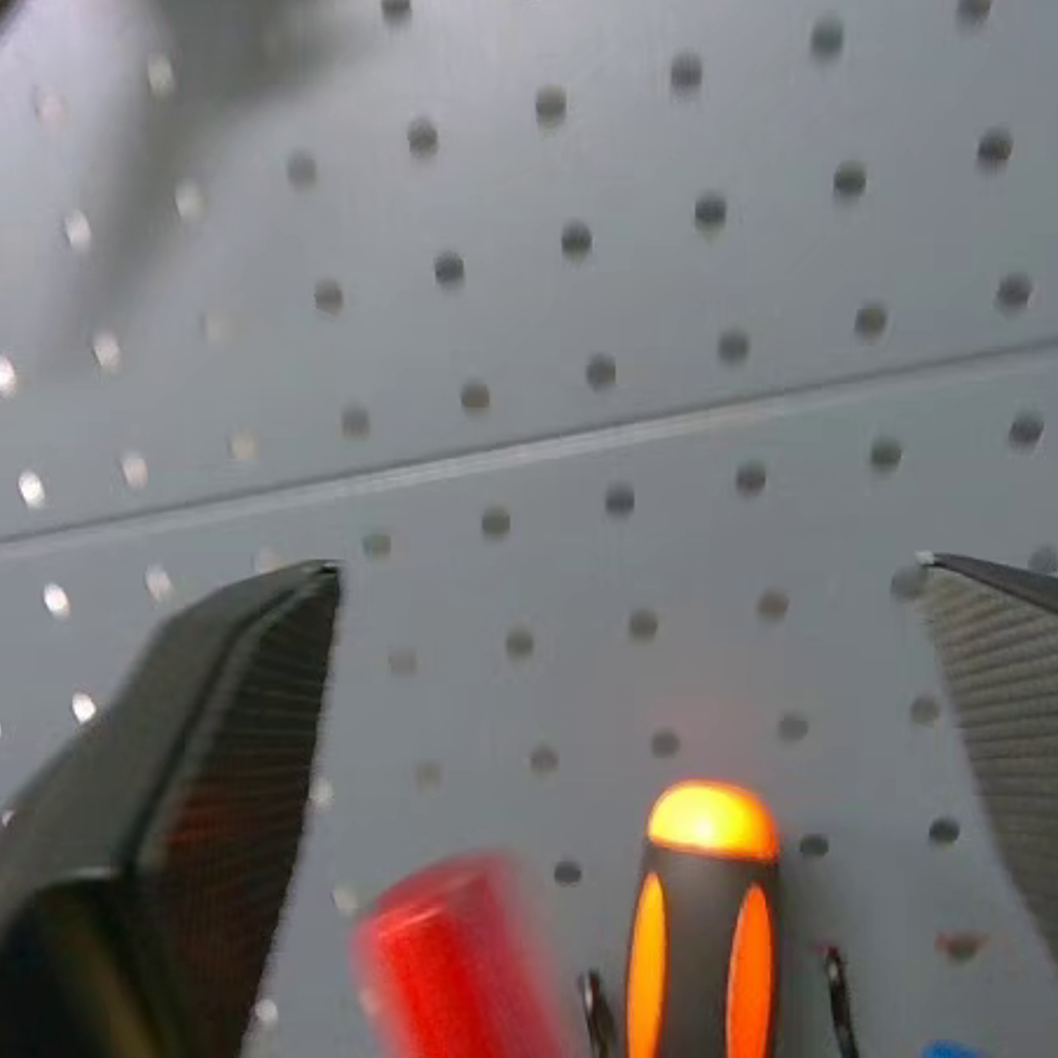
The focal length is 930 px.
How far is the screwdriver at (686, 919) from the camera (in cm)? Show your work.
Physical span ≈ 2.5 cm
Edges: (635, 919), (775, 919)
Span in the image = 775 − 635 = 140 px
Distance from the camera = focal length × physical span ÷ span in the image = 930 × 2.5 ÷ 140 = 16.6 cm
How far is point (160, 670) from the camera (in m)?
0.075
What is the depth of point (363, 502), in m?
0.186
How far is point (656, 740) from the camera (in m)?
0.186
